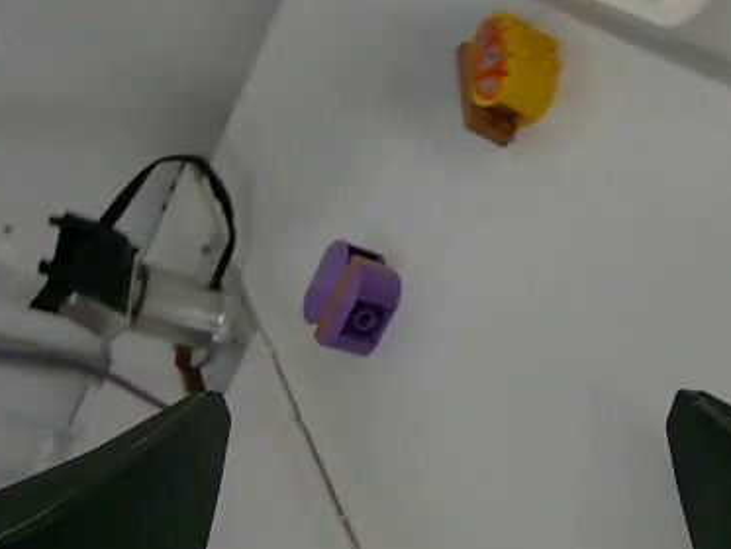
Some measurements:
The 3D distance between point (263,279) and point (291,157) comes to 0.118m.
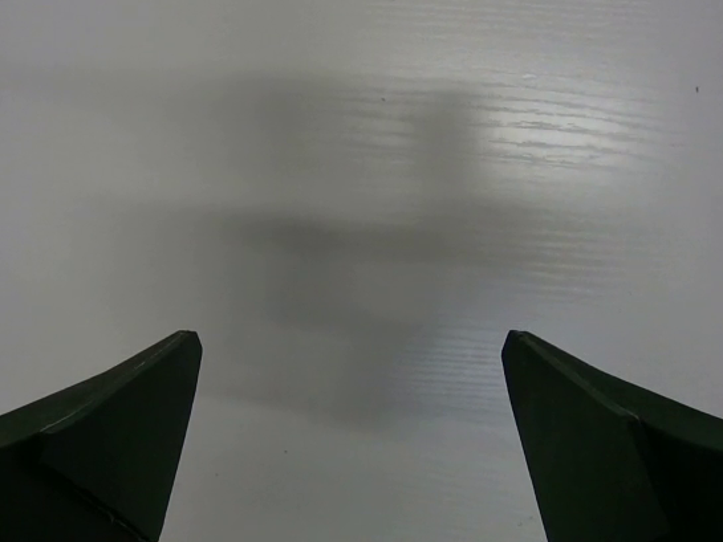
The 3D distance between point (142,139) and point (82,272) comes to 0.067m.
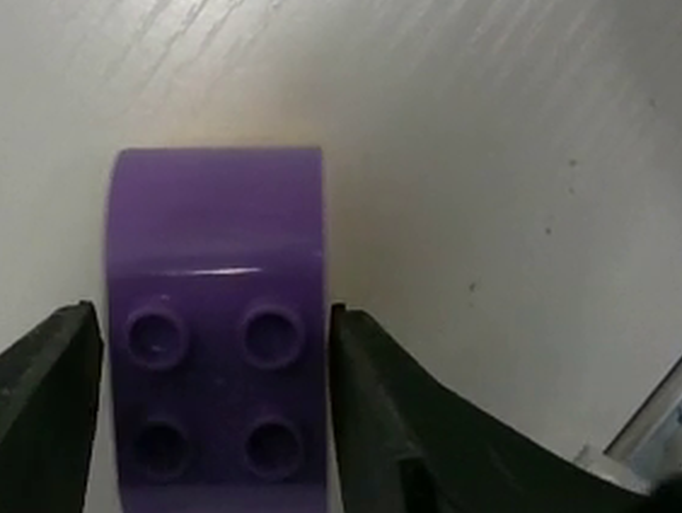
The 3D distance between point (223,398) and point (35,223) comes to 0.053m.
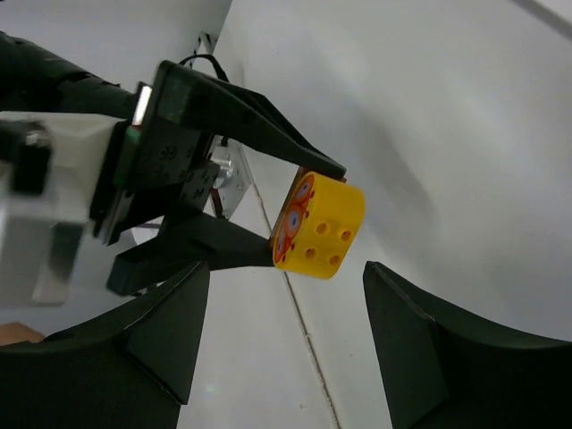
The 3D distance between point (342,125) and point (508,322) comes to 0.226m.
